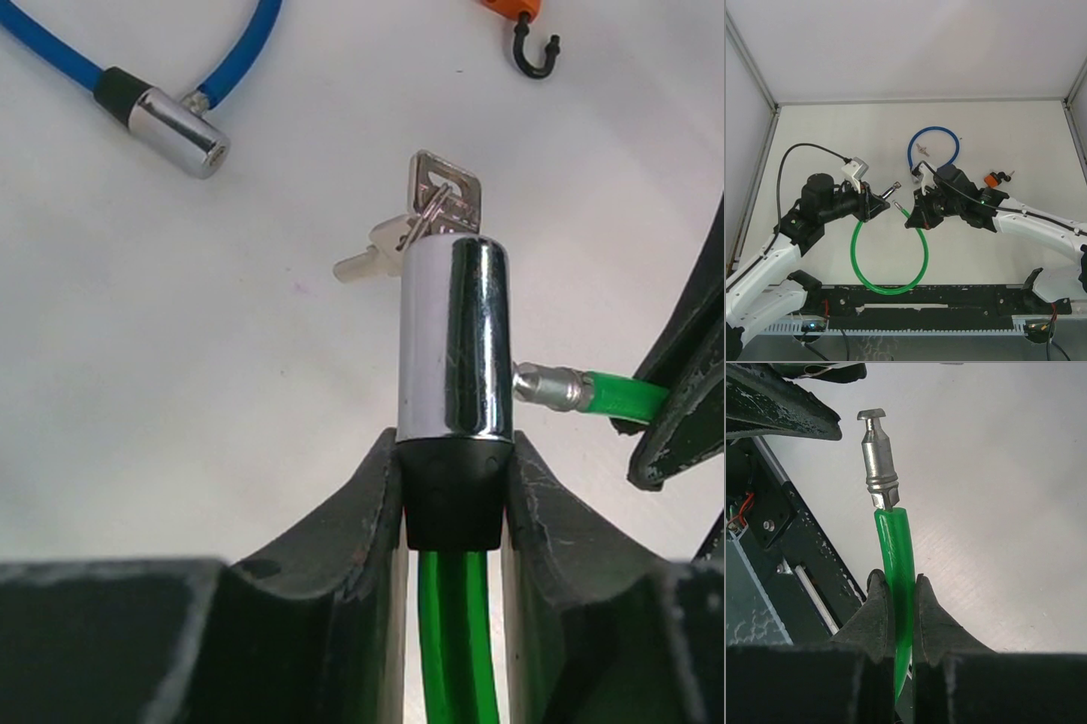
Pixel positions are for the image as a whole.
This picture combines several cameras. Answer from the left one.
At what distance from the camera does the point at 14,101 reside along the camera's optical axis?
32.8 cm

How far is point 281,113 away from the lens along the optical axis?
1.191 feet

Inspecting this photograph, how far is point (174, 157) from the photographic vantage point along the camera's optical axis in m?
0.33

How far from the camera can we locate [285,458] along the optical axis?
0.31 metres

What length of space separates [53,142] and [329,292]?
14.3 cm

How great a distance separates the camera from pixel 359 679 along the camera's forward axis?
6.0 cm

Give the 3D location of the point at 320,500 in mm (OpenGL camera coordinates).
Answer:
(-18, -64, -307)

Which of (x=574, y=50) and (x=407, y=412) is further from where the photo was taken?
(x=574, y=50)

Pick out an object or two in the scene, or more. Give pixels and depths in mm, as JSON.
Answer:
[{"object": "chrome barrel", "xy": [177, 129], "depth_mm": 320}, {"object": "pin", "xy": [546, 386], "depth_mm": 153}]

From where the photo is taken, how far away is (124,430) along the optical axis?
11.68 inches

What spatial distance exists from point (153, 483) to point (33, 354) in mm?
73

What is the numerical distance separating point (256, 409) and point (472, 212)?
0.20 m

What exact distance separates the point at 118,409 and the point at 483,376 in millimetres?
221

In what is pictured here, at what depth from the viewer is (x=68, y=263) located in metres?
0.31

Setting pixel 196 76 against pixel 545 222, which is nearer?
pixel 196 76

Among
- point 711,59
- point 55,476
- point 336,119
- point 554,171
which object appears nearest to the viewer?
point 55,476

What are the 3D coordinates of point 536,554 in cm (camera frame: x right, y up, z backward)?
(2.1, -2.3, -7.6)

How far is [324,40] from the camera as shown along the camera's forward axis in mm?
385
